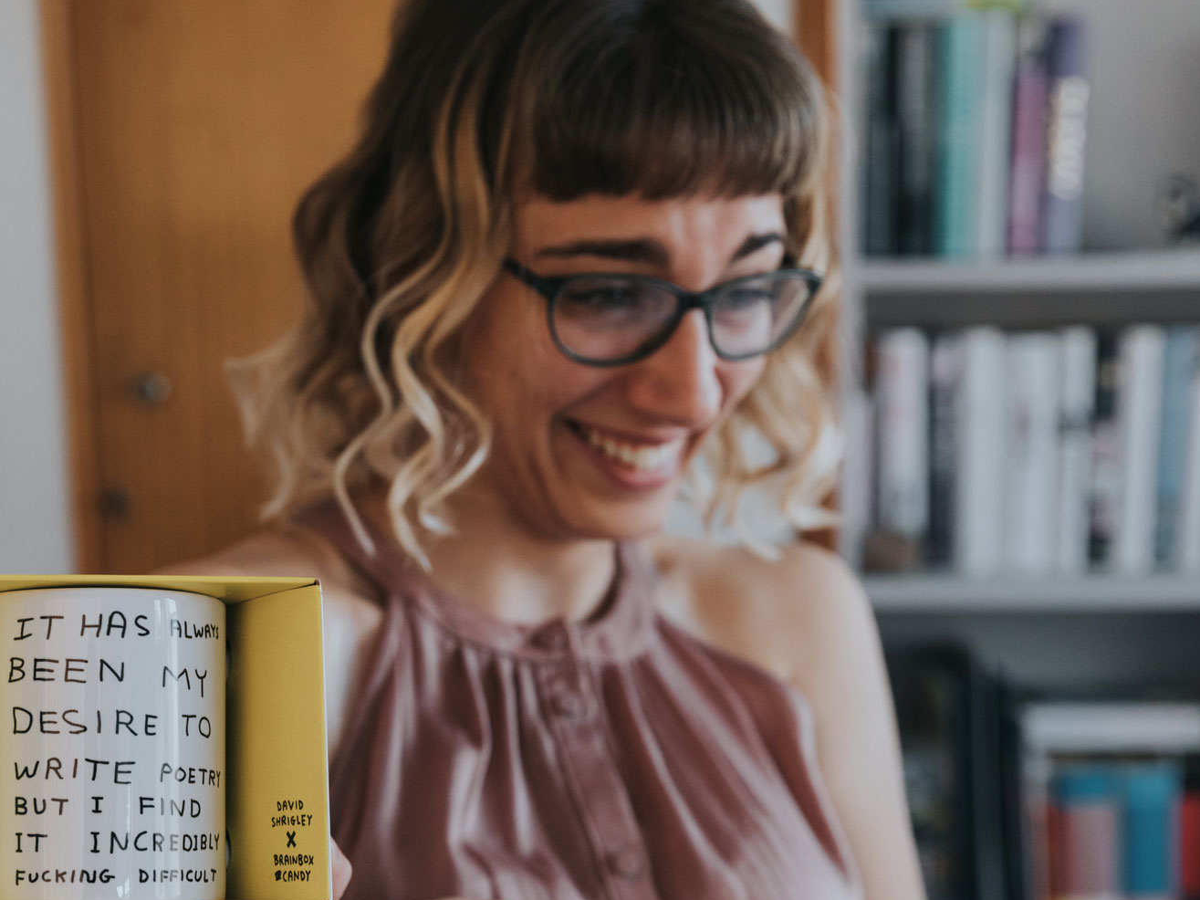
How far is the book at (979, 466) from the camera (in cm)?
124.3
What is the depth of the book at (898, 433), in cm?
124.0
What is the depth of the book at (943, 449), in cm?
124.5
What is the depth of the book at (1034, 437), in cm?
124.1
